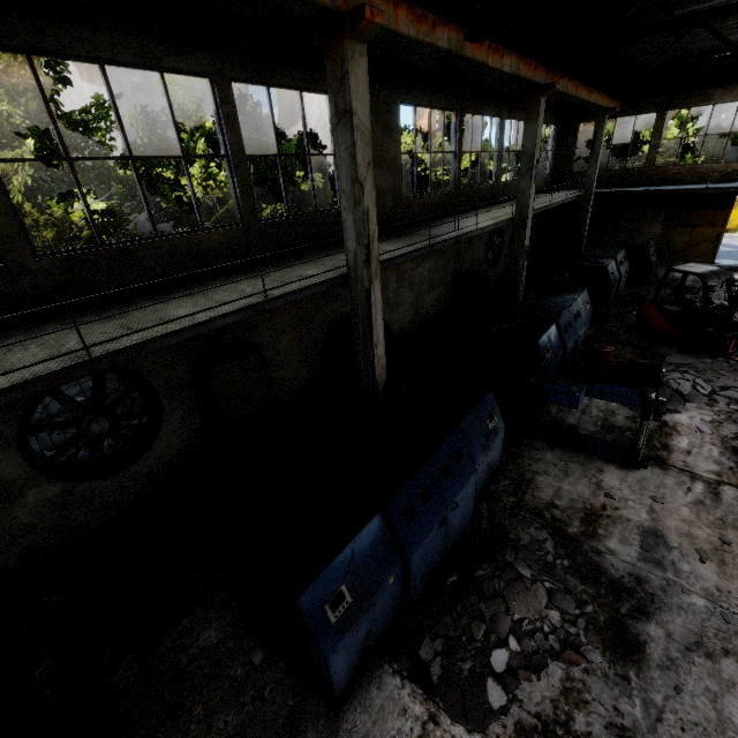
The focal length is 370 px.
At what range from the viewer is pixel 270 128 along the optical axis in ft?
59.2

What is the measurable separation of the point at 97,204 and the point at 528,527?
15.0 meters

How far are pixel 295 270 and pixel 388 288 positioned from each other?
5348 mm

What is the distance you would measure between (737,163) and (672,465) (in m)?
20.2

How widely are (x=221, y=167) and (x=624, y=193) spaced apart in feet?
70.6

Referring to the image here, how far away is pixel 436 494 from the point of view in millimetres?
5598

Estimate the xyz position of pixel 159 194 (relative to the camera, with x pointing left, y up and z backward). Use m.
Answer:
(8.26, 6.89, -14.55)

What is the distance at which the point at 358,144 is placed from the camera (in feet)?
20.0

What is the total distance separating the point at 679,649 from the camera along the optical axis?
4.76m

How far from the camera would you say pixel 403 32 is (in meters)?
6.28

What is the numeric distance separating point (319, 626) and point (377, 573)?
3.12 ft

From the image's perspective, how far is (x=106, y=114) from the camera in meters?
9.05

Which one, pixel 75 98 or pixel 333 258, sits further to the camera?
pixel 75 98

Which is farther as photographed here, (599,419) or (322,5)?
(599,419)

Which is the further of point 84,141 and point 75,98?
point 75,98

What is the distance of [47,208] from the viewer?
10.6m

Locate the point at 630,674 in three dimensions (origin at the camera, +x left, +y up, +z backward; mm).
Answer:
(-3238, -3781, -4574)

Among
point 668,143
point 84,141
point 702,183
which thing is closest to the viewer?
point 84,141

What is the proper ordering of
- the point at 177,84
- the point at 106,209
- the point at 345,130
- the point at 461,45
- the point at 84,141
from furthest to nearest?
the point at 177,84 > the point at 106,209 > the point at 84,141 > the point at 461,45 > the point at 345,130

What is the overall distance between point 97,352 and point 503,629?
6264 millimetres

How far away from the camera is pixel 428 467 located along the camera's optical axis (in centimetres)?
557

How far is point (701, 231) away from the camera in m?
20.3

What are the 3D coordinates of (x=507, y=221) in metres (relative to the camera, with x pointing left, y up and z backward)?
(-5.01, 5.30, -13.30)
